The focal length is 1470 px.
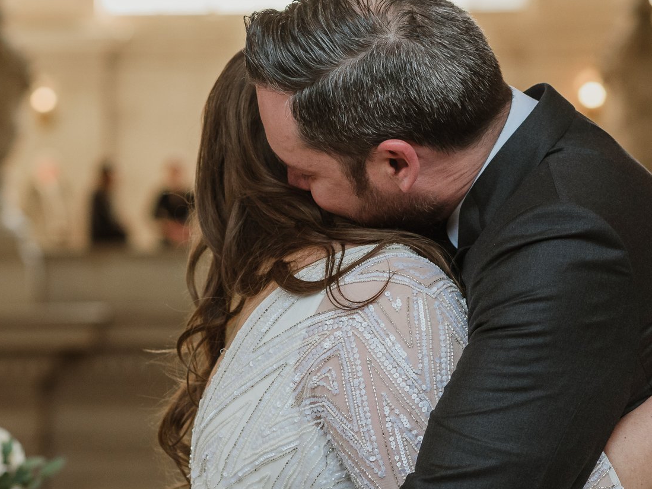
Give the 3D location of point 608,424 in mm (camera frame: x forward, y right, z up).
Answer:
(1751, 332, -212)

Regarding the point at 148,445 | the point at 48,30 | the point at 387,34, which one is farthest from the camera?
the point at 48,30

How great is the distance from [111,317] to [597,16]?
10.1m

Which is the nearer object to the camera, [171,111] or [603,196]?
[603,196]

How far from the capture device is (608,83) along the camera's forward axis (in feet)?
44.8

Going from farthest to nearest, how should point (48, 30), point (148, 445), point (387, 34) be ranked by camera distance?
point (48, 30), point (148, 445), point (387, 34)

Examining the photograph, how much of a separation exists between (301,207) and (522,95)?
12.8 inches

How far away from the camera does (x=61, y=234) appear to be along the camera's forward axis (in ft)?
59.6

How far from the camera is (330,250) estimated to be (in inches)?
75.8

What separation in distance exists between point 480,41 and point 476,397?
0.44m

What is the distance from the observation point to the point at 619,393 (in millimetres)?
1759

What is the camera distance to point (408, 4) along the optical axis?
5.92ft

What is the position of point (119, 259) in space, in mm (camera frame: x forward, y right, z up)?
(13637, -1919, -132)

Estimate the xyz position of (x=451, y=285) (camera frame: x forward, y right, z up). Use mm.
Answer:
(1913, 160, -53)

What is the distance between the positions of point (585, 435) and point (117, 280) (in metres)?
12.1

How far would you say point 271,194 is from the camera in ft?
6.54

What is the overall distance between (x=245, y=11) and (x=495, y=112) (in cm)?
2137

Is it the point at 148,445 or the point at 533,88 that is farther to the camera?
the point at 148,445

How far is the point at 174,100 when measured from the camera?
21.0 m

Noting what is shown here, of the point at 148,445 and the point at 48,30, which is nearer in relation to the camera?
the point at 148,445

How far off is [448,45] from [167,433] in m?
0.87

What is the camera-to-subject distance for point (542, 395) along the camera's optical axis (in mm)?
1692

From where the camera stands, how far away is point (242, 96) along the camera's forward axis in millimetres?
2020
